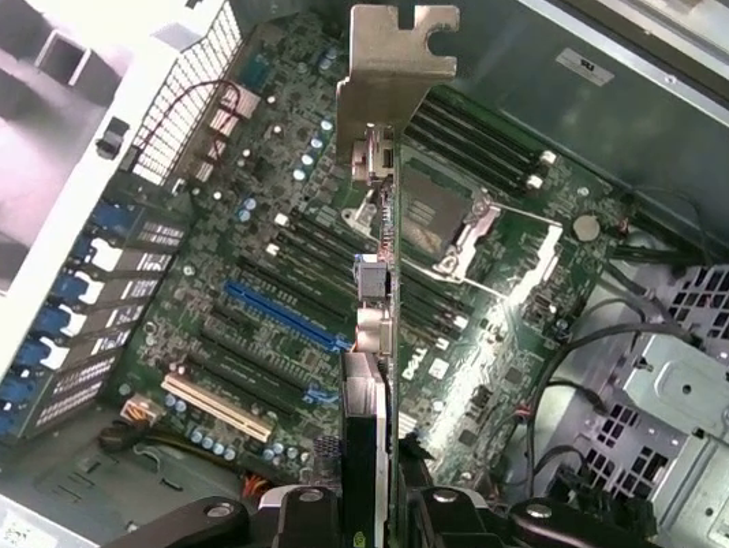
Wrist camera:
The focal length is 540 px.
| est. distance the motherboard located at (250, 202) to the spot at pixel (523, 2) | 21.7 centimetres |
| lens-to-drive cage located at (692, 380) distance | 33.3 centimetres |
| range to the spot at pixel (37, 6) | 40.1 centimetres |
